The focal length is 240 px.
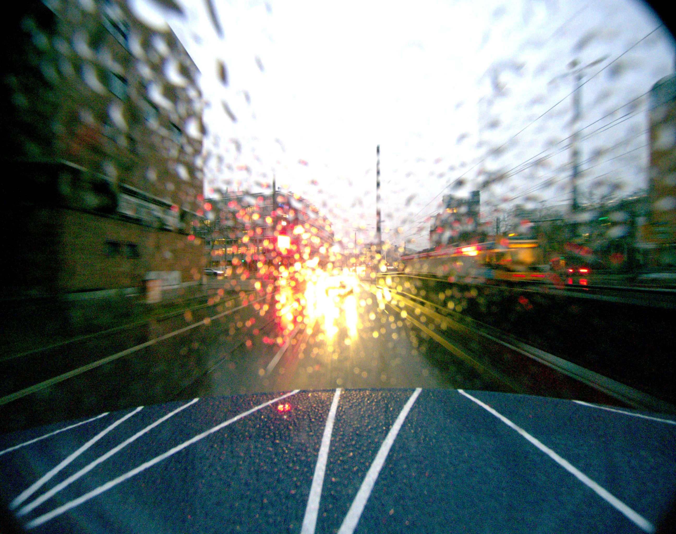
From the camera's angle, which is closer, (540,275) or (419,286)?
(419,286)

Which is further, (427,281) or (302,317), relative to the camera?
(302,317)

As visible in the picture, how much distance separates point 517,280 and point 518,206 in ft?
38.0

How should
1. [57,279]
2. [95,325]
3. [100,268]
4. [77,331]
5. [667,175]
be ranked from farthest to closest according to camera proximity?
1. [667,175]
2. [100,268]
3. [57,279]
4. [95,325]
5. [77,331]

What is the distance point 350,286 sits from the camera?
16138 millimetres

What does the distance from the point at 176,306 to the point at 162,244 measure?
8654 mm

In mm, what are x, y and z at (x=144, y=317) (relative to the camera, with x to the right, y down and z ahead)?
(-7130, 1742, 8682)

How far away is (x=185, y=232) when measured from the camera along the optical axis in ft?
67.4

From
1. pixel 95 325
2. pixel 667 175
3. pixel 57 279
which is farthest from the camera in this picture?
pixel 667 175

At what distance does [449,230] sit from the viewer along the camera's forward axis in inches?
2687

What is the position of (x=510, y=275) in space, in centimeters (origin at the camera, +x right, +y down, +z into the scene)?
(964, 35, 1334)

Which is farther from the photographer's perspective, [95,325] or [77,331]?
[95,325]

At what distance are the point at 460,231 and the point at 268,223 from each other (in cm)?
5671

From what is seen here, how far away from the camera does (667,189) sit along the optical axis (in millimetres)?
25873

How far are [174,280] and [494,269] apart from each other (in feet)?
72.4

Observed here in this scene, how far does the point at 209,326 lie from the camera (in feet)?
24.0

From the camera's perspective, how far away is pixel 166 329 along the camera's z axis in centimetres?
717

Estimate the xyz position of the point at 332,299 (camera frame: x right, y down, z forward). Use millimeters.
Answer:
(-414, 1833, 14480)

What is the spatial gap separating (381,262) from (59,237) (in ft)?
54.3

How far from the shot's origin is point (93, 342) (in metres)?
5.87

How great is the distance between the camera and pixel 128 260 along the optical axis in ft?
47.2

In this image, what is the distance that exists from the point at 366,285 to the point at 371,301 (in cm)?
869

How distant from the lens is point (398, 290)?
33.6 ft
